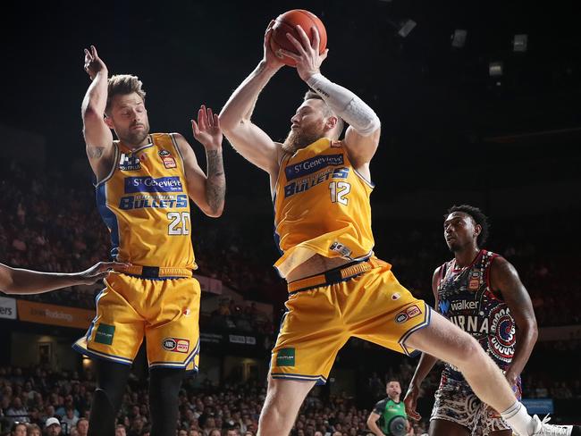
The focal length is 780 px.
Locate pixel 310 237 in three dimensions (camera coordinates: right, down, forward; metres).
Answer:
(0.11, 0.11, 4.38)

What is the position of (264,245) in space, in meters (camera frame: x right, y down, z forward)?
(-0.92, 0.95, 26.97)

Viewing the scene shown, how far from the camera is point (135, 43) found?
16.7 metres

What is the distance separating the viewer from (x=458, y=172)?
28.5 meters

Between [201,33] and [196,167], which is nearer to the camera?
[196,167]

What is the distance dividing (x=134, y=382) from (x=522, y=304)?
13328 millimetres

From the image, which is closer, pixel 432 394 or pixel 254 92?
pixel 254 92

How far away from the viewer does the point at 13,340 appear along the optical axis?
22094mm

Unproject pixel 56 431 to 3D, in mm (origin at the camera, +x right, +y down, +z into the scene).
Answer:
(-3315, 3023, 10992)

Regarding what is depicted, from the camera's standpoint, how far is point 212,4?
1639cm

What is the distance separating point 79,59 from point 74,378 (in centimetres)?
700

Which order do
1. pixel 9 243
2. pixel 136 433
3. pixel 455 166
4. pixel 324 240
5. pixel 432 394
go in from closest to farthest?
1. pixel 324 240
2. pixel 136 433
3. pixel 9 243
4. pixel 432 394
5. pixel 455 166

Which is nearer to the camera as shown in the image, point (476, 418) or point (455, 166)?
point (476, 418)

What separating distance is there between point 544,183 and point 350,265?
82.1 ft

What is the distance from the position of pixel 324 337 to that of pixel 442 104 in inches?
719

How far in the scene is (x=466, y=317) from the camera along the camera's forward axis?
5.31 m

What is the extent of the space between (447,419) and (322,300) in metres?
1.60

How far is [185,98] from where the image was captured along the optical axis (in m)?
19.2

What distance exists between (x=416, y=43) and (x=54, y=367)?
41.6 ft

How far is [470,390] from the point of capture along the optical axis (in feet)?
16.9

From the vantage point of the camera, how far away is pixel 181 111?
19625 millimetres

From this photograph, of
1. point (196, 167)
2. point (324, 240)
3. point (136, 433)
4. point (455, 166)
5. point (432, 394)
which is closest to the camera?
point (324, 240)

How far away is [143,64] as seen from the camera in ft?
57.8
